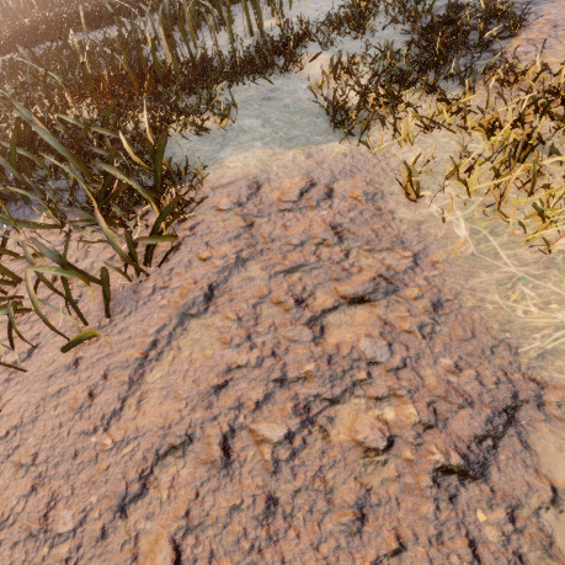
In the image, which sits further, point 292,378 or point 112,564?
point 292,378

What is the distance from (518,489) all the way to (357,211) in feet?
8.28

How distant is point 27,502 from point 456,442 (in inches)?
89.8

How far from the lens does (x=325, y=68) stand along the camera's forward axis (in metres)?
6.37

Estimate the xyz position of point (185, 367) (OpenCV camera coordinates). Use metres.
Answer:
(-0.64, 0.56, 2.51)

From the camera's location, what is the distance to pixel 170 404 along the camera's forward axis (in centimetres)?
231

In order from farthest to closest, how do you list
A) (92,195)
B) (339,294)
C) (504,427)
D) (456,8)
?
(456,8) > (92,195) > (339,294) > (504,427)

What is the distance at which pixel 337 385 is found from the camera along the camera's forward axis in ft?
7.68

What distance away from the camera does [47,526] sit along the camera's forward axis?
1818 mm

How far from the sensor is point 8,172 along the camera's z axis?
5.54m

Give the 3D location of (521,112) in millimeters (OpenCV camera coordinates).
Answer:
(2321, -1640, 4199)

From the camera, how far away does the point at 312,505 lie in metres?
1.81

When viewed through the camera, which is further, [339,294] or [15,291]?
[15,291]

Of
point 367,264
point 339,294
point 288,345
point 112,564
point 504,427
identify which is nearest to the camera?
point 112,564

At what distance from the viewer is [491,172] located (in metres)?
3.92

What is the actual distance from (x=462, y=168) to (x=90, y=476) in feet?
13.3

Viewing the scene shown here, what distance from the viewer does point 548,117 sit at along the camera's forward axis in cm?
437

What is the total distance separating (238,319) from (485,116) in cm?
372

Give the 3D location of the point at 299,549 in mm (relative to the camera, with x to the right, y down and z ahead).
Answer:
(75, 1193, 1667)

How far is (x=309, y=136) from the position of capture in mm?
4958

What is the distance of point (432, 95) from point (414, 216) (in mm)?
2407

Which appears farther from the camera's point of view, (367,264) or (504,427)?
(367,264)

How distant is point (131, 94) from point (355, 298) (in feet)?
19.5
